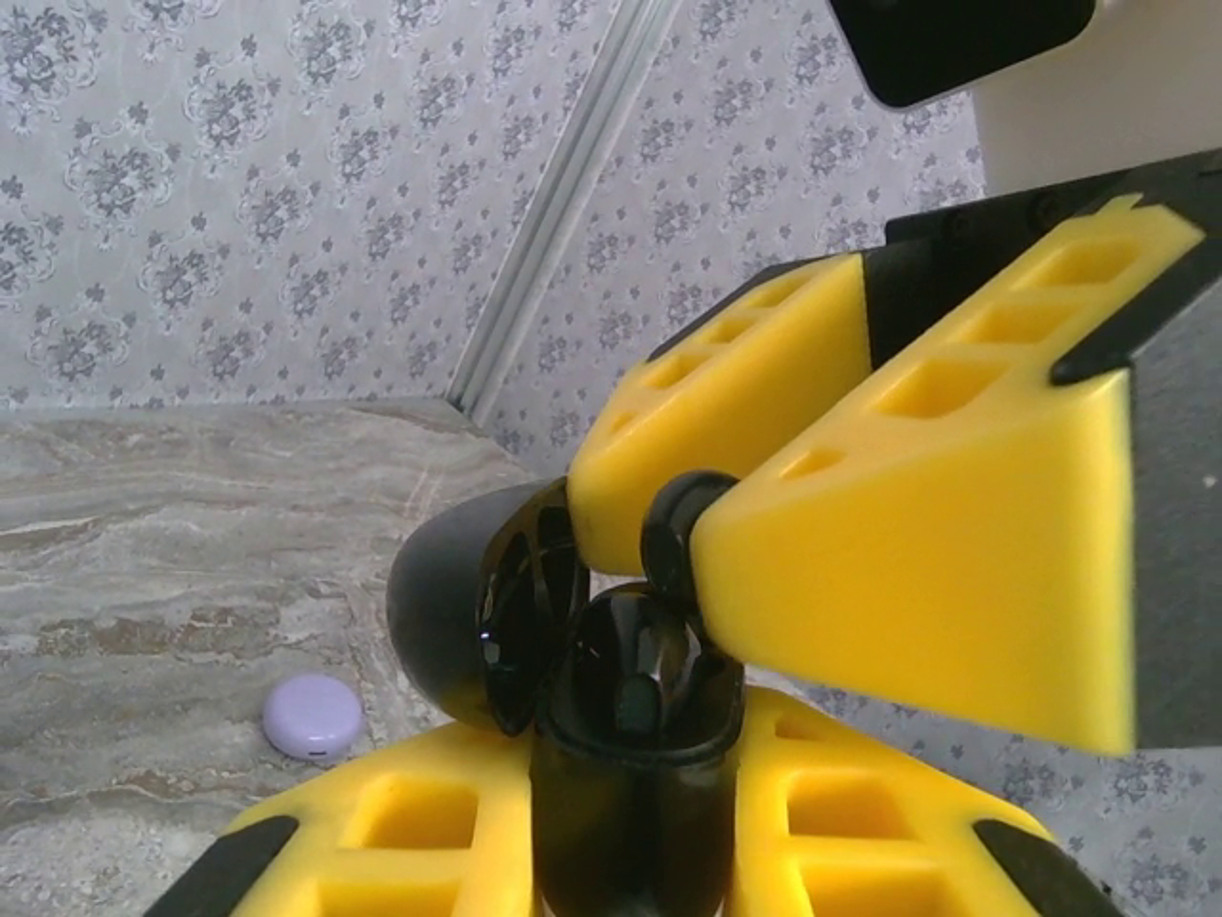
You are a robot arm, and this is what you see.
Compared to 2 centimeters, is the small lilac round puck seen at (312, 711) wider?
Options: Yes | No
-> Yes
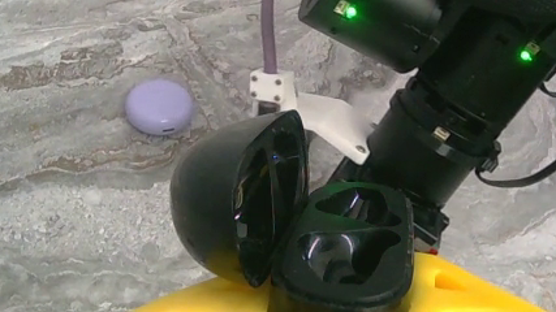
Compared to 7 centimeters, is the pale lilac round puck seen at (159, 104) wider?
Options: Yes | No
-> No
